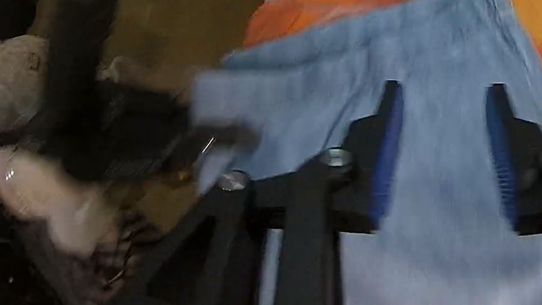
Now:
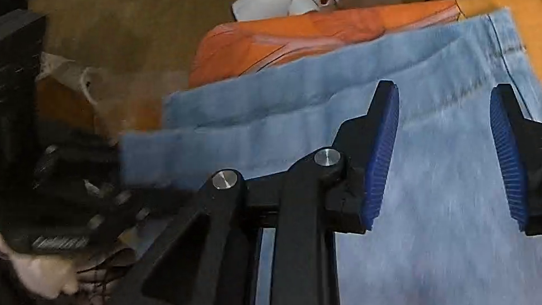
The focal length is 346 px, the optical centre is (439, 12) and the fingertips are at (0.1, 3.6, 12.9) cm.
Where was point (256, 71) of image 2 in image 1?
[309, 29]
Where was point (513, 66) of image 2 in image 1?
[505, 19]
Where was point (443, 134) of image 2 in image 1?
[454, 63]
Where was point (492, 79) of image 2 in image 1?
[489, 25]
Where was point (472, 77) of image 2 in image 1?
[474, 25]
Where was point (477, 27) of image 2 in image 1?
out of view
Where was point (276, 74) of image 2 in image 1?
[325, 31]
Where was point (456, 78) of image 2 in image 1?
[463, 26]
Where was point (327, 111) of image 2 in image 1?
[367, 54]
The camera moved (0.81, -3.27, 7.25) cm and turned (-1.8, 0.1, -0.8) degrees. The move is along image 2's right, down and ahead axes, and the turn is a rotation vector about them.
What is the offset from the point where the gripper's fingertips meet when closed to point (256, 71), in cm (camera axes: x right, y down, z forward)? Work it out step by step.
In image 1: (309, 29)
Lens distortion: too large to triangulate
Estimated depth ≈ 19.9 cm
Right of the camera ≈ -11.9 cm
Down from the camera ≈ 3.8 cm
Offset = (right, down, depth) - fingertips = (-11.9, 3.8, 19.9) - (0.1, 3.6, 12.9) = (-12.0, 0.2, 7.0) cm
Would closing now pinch that exact spot? no
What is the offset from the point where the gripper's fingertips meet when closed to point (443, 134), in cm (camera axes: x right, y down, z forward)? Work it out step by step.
In image 1: (454, 63)
Lens distortion: small
Corrected for the turn = (454, 63) rotated by (1.8, -0.1, 0.8) degrees = (453, 52)
Parallax in y = 52 - 134 = -82 px
Pixels from centre = 52 - 12 = 40 px
Depth = (focal length * move down - pixels from centre * move ahead) / parallax = (346 * (-3.27) - 40 * 7.25) / (-82) = (-1131.42 - 290) / (-82) = -1421.42 / (-82) = 17.3 cm
Right of the camera ≈ 0.2 cm
Down from the camera ≈ 6.4 cm
Offset = (right, down, depth) - fingertips = (0.2, 6.4, 17.3) - (0.1, 3.6, 12.9) = (0.1, 2.8, 4.4) cm
Would closing now pinch that exact spot? no
